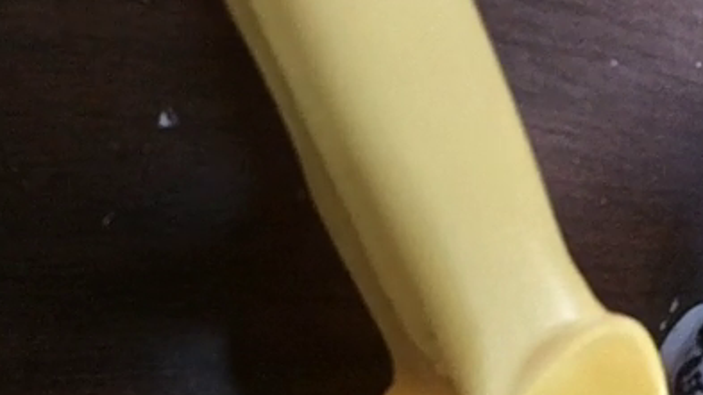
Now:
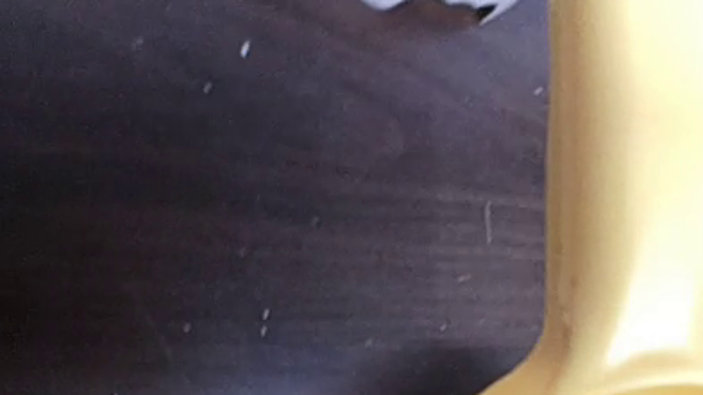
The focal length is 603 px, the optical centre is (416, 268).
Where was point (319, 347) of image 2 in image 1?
[547, 54]
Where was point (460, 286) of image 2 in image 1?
out of view
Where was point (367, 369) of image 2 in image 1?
[609, 105]
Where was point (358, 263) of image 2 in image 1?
out of view
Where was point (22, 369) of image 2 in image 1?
out of view
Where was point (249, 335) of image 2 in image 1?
hidden
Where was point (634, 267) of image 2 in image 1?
moved
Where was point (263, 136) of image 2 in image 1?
out of view
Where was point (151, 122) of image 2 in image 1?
out of view
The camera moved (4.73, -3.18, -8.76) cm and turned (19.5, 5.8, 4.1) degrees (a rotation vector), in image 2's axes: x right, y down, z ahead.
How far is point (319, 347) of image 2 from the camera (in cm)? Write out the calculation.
In image 1: (547, 54)
Lens distortion: too large to triangulate
Depth by eye ≈ 21.2 cm
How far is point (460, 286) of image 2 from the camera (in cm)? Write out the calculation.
In image 1: out of view, so can't triangulate
Depth by eye ≈ 25.8 cm
